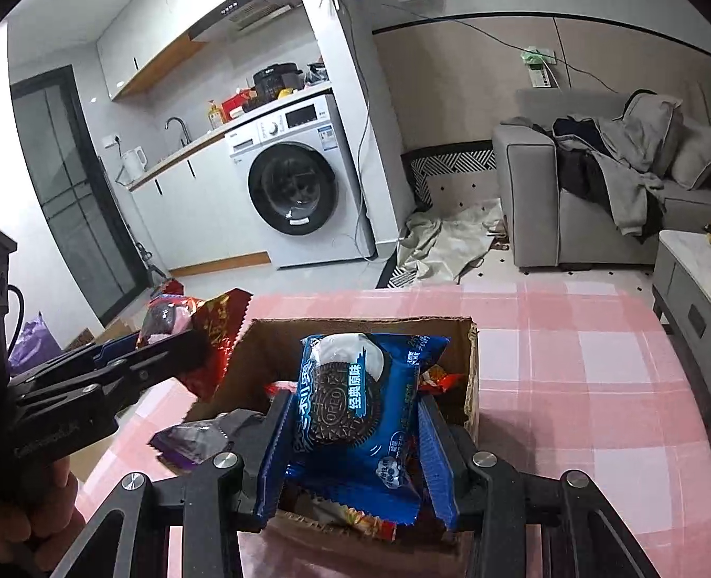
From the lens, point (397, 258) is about 1.83 m away.
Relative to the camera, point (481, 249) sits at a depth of 1.70 m.
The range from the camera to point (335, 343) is 0.12 m.
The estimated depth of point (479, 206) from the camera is 2.11 m.
